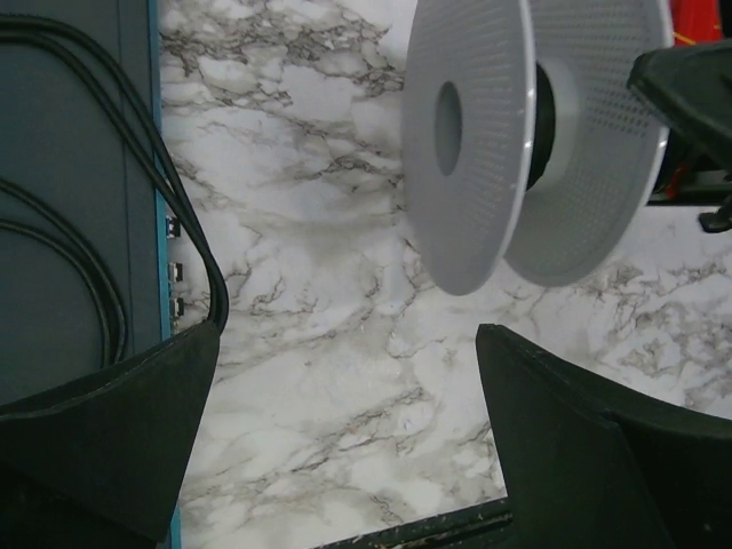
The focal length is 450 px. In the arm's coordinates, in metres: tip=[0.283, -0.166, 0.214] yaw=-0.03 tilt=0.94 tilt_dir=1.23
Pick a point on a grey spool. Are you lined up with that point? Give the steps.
Grey spool: at (474, 45)
Where the gripper would land if lowered vertically: (258, 305)
Offset right in the picture ≈ 0.073 m
Offset up in the picture ≈ 0.127 m
Picture right, in the arm's axes = (cos(yaw), sin(yaw)) = (cos(-0.03), sin(-0.03)) = (1.000, -0.030)
Picture up, in the arm's axes = (-sin(yaw), cos(yaw)) = (0.030, 1.000)
Move = offset right * picture right + offset up * picture up = 0.073 * (1.000, -0.030) + 0.127 * (0.030, 1.000) = (0.077, 0.125) m
Target = tip + move = (0.283, -0.166) + (0.077, 0.125) = (0.360, -0.041) m
Length of the move = sqrt(0.077^2 + 0.125^2) = 0.147 m
Lined up (within 0.02 m)? 0.147 >= 0.02, so no
